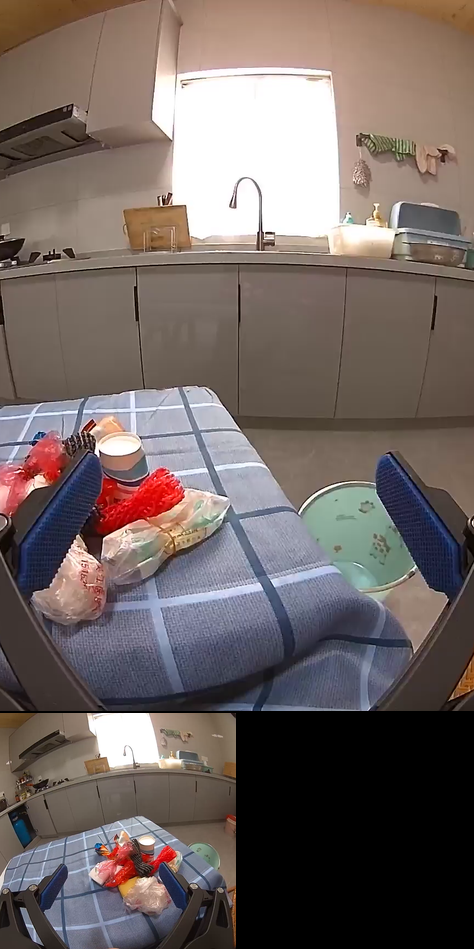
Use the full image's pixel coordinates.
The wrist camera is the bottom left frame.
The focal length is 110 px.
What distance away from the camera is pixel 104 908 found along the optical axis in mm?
236

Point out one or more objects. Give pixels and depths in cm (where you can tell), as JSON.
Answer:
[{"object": "crumpled clear plastic bag", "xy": [147, 895]}, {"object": "paper cup", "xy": [147, 845], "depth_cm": 31.6}, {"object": "mint-green bin", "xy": [206, 854], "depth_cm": 50.2}, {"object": "blue checked tablecloth", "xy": [80, 909], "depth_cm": 23.6}]

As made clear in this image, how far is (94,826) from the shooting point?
1499 mm

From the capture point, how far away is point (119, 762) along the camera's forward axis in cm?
152.9

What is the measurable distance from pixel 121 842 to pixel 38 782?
1.81 meters

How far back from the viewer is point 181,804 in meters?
1.25

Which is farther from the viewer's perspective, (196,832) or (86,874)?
(196,832)

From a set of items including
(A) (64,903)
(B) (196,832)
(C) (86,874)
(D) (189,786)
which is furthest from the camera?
(B) (196,832)

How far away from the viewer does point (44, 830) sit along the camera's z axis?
1578mm

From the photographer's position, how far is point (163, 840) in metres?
0.45

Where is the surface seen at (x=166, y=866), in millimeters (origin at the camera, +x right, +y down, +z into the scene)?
(47, 34, 96)

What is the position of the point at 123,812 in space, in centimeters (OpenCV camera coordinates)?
(6.7, -23.4, 137.0)

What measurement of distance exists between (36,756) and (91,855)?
2.27 metres

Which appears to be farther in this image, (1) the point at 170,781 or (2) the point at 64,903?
(1) the point at 170,781

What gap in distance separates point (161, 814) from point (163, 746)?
3.803 ft

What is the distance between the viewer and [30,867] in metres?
0.39

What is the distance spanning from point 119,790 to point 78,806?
55.8 cm

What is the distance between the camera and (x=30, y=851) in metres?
0.50
